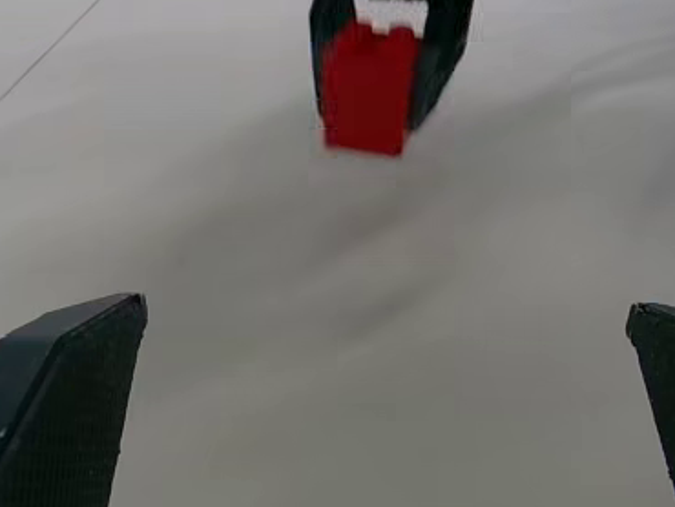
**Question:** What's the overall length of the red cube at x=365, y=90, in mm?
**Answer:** 46 mm

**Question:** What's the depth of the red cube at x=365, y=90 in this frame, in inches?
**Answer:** 10.3 in

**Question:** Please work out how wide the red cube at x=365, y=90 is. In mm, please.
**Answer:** 32 mm

